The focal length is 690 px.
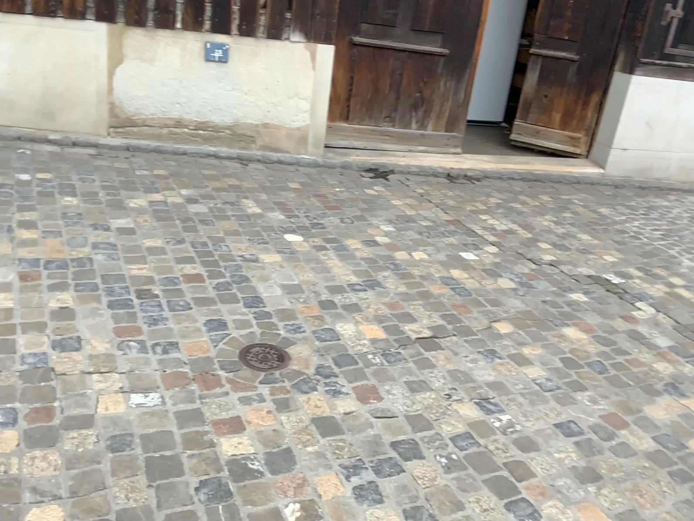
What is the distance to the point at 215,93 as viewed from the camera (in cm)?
464

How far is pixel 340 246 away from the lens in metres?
3.61

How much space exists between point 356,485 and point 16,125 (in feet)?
11.4

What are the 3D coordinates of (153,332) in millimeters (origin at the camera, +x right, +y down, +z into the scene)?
(-713, 264, 2581)

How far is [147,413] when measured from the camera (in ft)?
7.06

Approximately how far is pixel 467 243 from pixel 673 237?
169 cm

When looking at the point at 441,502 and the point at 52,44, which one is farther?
the point at 52,44

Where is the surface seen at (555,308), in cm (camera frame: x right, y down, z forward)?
(99, 23, 326)

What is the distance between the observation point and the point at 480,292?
3.33 m

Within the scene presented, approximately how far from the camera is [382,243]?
3742 millimetres

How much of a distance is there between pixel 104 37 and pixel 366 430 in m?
3.24

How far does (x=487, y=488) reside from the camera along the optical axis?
2.05 metres

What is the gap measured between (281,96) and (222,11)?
67 centimetres

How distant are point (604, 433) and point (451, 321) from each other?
832 mm

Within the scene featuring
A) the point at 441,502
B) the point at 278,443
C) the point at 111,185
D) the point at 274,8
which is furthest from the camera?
the point at 274,8

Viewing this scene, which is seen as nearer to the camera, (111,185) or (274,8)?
(111,185)

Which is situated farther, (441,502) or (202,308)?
(202,308)

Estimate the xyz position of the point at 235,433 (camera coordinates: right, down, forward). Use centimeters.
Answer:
(-34, 53, 213)

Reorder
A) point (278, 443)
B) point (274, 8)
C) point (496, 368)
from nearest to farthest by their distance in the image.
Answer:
point (278, 443) < point (496, 368) < point (274, 8)

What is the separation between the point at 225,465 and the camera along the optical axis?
6.55ft

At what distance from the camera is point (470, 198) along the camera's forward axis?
4.80 m

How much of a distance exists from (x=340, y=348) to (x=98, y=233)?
1.37 meters

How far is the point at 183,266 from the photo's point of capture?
3.11 m
